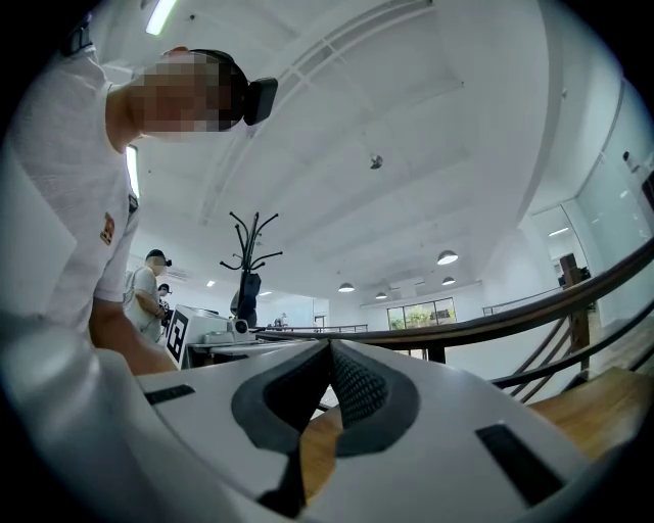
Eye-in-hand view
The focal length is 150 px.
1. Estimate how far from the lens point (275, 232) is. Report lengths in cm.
approximately 423.3 cm
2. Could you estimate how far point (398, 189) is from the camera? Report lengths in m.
approximately 3.086 m
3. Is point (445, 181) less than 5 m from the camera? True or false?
true
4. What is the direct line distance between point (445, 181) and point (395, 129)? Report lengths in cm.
approximately 170.4 cm
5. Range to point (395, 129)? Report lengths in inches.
approximately 78.7 in
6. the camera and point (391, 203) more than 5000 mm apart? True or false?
false
